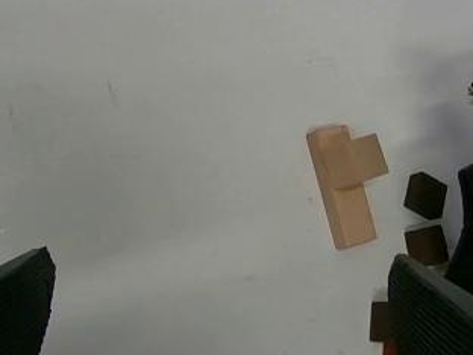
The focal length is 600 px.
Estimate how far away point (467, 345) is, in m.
0.10
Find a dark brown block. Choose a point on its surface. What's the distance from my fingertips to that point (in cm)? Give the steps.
Where the fingertips would meet: pixel (216, 262), depth: about 14.9 cm
Dark brown block: pixel (426, 194), depth: about 48.1 cm
Ahead = object depth - fingertip depth = 48.1 - 14.9 = 33.2 cm
Right of the fingertips: about 15.7 cm
Down from the fingertips: about -1.5 cm
Straight-line distance = sqrt(ahead^2 + right^2 + down^2) = sqrt(33.2^2 + 15.7^2 + (-1.5)^2) = 36.8 cm
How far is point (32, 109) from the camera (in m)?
0.36
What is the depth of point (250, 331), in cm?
40.0
